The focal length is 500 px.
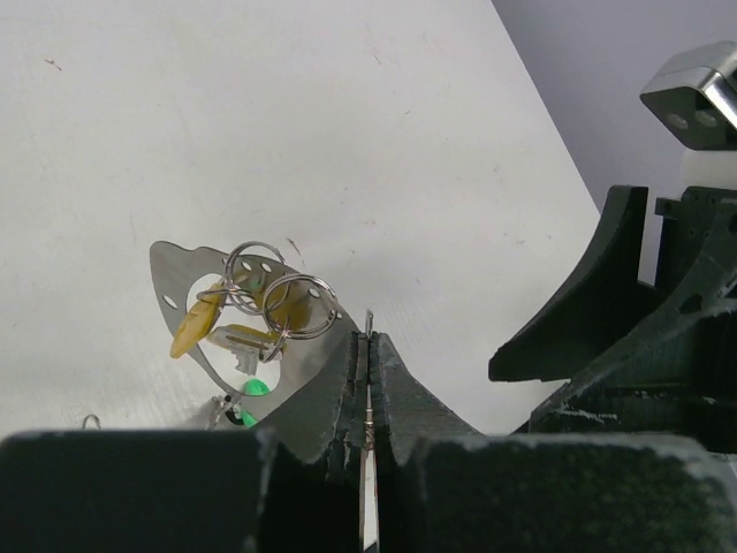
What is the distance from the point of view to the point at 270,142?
453mm

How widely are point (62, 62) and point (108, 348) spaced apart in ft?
0.731

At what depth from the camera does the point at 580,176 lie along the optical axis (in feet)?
2.427

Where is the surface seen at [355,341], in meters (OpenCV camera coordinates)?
(-0.003, 0.017, 0.133)

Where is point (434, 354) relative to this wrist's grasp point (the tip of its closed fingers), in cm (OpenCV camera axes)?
(6.2, 5.3, 31.8)

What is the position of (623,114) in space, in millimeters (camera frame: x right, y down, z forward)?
(357, -226, 692)

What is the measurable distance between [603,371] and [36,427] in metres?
0.304

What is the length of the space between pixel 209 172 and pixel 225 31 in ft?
0.523

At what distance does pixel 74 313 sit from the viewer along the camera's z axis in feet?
1.047

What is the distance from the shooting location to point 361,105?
536mm

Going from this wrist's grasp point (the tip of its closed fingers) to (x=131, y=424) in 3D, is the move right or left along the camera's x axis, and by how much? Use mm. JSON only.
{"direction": "left", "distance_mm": 149}

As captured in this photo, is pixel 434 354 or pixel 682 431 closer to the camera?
pixel 682 431

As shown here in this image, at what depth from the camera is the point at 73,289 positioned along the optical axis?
324 mm

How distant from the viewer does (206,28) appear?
0.461 metres

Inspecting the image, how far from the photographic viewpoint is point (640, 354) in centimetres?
19.4

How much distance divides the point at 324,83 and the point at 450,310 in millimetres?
267

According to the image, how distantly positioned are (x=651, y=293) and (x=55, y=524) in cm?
25.0

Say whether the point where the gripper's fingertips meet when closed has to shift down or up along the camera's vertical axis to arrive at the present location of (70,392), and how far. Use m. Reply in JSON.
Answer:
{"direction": "down", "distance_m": 0.051}

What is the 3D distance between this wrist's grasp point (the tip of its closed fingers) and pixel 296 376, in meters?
0.029

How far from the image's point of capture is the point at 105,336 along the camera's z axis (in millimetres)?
324

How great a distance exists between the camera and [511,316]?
543mm

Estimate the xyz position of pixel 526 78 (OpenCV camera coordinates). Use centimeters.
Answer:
(24.2, -30.2, 76.1)

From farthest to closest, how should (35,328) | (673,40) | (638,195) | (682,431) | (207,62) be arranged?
(673,40)
(207,62)
(35,328)
(638,195)
(682,431)

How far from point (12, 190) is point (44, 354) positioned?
112mm

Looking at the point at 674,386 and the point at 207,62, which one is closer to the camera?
the point at 674,386

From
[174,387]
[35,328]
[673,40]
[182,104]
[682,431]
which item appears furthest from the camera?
[673,40]

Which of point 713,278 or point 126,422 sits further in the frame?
point 126,422
